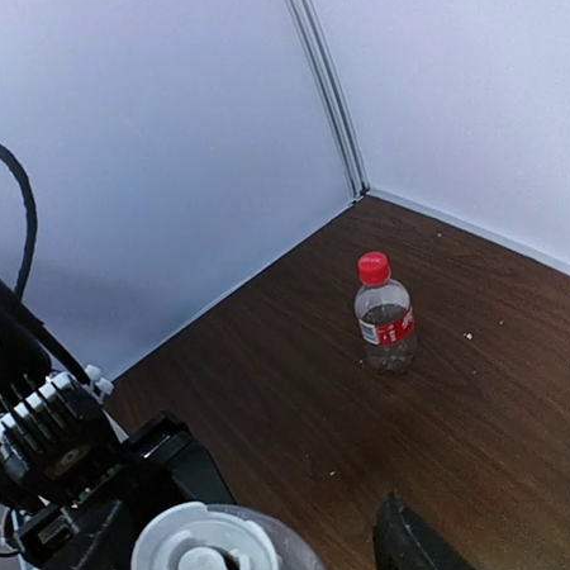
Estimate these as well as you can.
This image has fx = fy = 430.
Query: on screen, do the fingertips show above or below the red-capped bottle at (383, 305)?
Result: below
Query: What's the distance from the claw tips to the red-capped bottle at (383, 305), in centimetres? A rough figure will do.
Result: 36 cm
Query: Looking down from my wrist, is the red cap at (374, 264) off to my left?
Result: nope
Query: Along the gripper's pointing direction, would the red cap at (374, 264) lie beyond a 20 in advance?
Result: nope
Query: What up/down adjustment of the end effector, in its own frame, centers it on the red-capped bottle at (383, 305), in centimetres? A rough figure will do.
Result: down by 9 cm
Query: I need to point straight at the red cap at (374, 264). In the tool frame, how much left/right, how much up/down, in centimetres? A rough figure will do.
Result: right by 12 cm / down by 5 cm
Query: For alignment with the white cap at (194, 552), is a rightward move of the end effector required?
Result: nope
